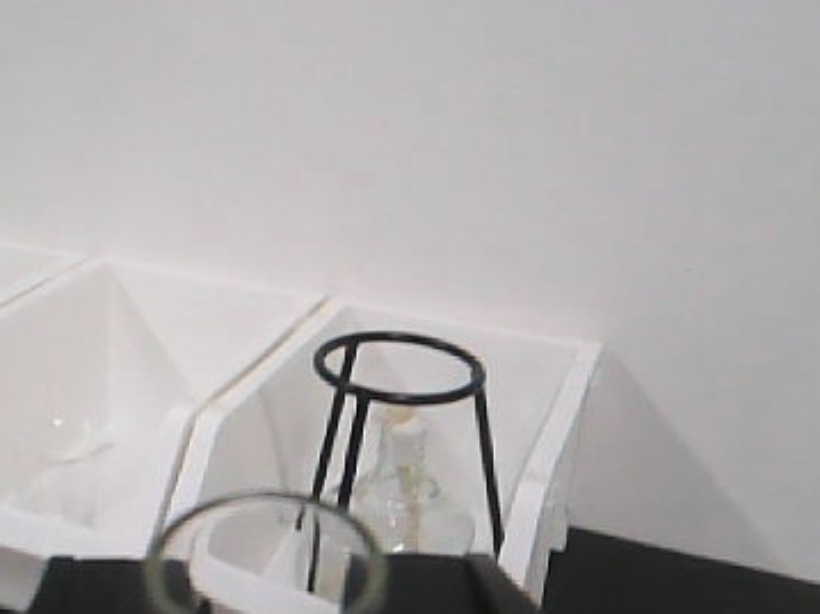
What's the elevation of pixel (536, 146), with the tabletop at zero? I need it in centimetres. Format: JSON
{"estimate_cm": 21.5}
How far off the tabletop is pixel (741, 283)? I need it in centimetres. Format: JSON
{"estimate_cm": 15.7}
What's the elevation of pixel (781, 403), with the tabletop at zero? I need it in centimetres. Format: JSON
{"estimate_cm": 9.7}
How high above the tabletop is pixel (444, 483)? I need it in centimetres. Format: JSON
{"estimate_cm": 6.3}
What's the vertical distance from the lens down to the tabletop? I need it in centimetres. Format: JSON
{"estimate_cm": 33.5}
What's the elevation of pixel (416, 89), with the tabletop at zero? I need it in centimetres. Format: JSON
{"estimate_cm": 23.8}
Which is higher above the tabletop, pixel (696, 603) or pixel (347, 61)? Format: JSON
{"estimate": "pixel (347, 61)"}
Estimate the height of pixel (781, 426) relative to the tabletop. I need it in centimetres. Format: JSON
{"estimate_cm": 8.4}
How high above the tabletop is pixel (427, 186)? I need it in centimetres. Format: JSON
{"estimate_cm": 18.6}
